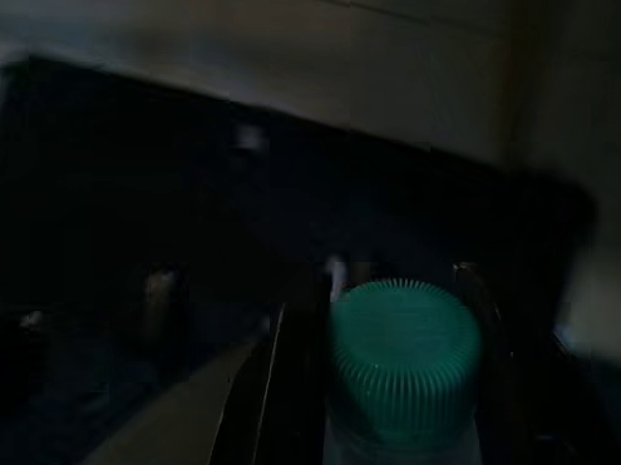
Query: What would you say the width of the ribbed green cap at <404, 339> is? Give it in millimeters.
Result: 24
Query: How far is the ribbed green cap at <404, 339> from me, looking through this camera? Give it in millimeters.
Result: 86
